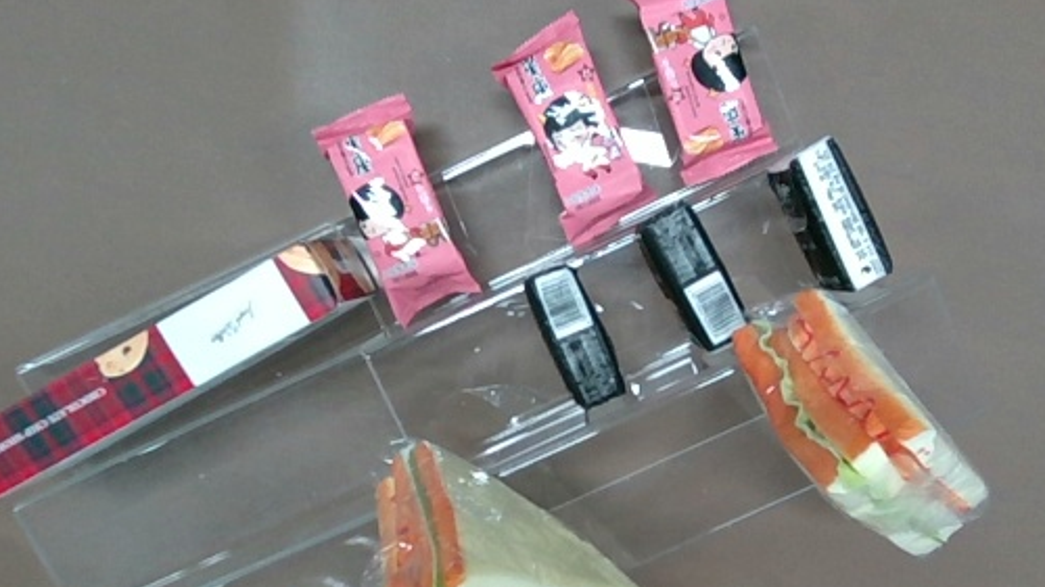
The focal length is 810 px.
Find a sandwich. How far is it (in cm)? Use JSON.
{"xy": [841, 410], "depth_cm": 31.4}
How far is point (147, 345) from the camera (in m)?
0.430
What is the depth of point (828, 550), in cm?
56.9
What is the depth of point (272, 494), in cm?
55.5
